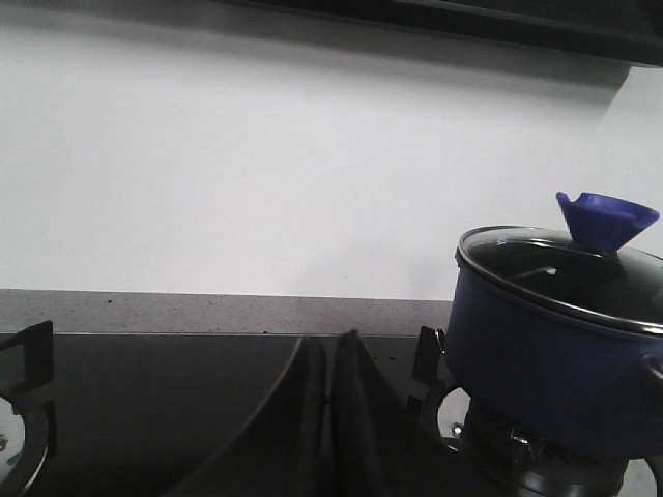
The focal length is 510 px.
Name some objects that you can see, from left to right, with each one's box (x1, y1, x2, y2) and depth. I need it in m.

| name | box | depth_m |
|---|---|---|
| gas stove burner | [0, 322, 55, 497] | 0.332 |
| blue cooking pot | [445, 194, 663, 459] | 0.275 |
| gas stove burner | [460, 401, 628, 497] | 0.335 |

